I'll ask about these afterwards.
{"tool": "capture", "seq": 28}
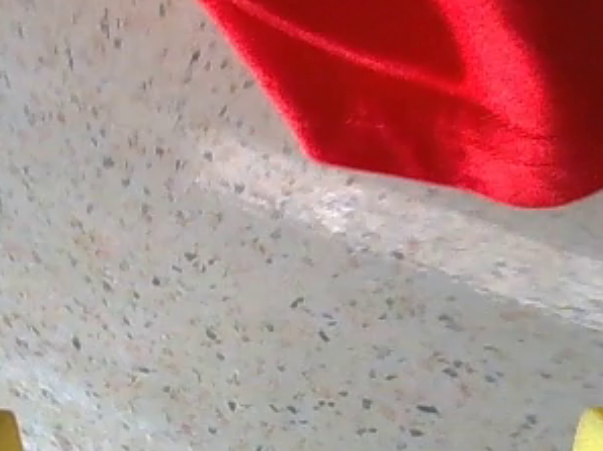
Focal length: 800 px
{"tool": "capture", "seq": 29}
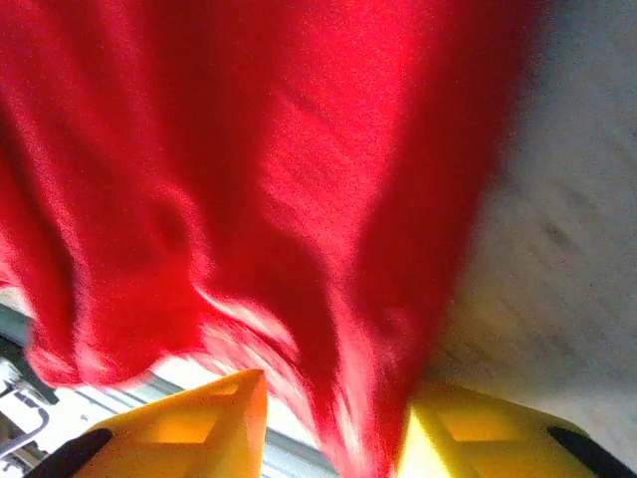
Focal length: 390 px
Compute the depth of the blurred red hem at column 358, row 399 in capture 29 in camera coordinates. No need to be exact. approximately 9 cm
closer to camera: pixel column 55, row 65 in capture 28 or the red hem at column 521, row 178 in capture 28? the red hem at column 521, row 178 in capture 28
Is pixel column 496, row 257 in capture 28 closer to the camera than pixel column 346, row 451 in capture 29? no
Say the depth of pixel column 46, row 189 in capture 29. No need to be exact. approximately 8 cm
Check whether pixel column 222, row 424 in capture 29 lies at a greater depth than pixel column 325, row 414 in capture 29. no
